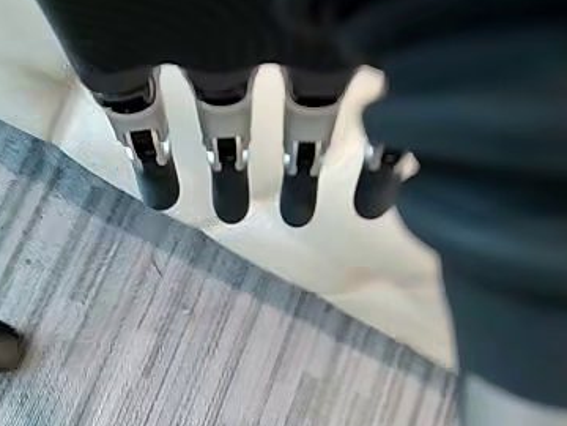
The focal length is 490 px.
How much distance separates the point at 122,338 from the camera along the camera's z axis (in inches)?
25.45

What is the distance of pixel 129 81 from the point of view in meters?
0.123

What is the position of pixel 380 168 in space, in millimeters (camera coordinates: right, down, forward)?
(25, -11, 131)

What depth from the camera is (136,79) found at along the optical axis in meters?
0.123

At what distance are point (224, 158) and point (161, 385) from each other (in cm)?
55.7

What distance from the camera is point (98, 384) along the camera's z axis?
0.623 meters

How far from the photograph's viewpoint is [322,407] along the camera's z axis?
75.8 centimetres

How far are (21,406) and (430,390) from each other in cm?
66.0

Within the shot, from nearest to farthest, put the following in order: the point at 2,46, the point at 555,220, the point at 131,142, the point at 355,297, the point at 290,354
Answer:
the point at 555,220 < the point at 131,142 < the point at 2,46 < the point at 355,297 < the point at 290,354

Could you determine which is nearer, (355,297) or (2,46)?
(2,46)

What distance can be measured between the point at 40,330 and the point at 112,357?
0.091 meters

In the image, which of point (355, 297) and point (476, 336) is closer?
point (476, 336)

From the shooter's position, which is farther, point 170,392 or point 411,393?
point 411,393

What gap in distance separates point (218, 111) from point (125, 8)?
0.084 m

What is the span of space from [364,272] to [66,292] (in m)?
0.378

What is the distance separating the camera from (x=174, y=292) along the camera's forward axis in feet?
2.255

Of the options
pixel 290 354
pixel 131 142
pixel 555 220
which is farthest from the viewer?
pixel 290 354

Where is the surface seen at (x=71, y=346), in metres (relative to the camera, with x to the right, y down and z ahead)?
(-0.267, 0.169, 0.619)

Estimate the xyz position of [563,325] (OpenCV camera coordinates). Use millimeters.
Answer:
(31, 13, 53)

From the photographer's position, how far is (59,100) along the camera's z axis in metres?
0.436

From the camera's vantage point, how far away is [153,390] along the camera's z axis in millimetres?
651

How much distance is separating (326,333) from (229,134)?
65.9 cm

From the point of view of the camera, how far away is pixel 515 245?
0.168 ft
